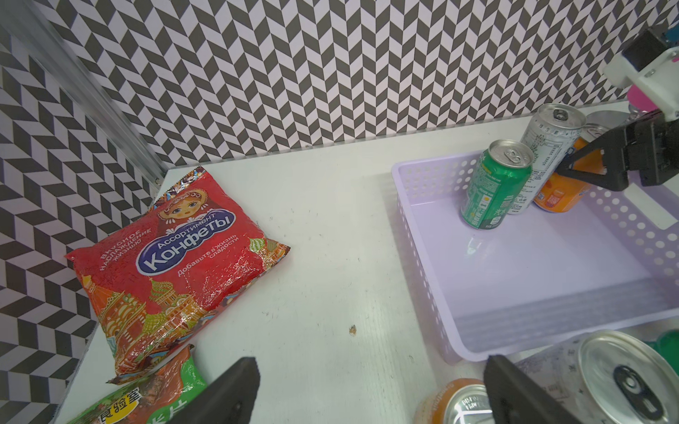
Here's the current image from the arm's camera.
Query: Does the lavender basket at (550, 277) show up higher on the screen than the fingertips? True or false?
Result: true
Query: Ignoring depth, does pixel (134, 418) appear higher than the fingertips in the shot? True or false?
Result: false
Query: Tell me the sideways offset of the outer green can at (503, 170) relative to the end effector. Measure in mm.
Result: 175 mm right
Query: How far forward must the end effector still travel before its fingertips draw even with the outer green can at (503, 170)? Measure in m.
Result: 0.230 m
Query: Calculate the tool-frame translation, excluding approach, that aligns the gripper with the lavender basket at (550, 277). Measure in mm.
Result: 261 mm right, then 117 mm down
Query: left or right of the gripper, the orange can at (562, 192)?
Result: right
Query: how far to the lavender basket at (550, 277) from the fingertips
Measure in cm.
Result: 35.0 cm
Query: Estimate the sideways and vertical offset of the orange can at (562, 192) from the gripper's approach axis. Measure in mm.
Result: 301 mm right, then 27 mm down
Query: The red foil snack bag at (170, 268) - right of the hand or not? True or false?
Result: false
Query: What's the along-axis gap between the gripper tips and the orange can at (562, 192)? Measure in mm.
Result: 279 mm
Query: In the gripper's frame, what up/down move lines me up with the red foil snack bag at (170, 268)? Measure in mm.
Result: 100 mm down
